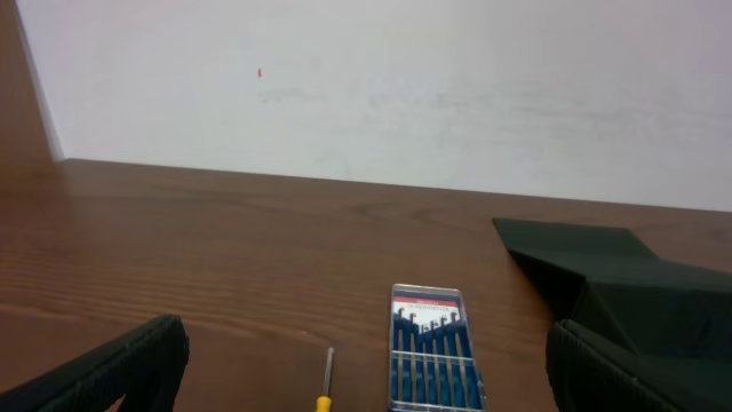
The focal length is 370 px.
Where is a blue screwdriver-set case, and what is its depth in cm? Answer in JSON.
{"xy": [436, 379], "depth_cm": 28.1}
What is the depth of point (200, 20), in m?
0.54
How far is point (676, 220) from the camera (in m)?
0.57
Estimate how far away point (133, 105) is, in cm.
60.8
